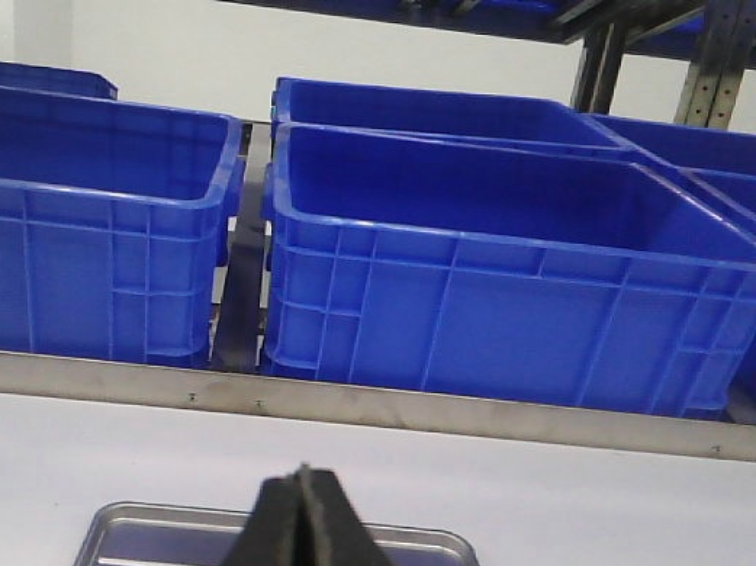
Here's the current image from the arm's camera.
What horizontal-and-vertical displacement aligns the gripper with the silver-grey tray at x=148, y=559? Reply in plain English.
86 millimetres to the left and 201 millimetres down in the end effector's frame.
How much distance separates the camera from the silver-grey tray? Reply in plain English.
Around 419 millimetres.
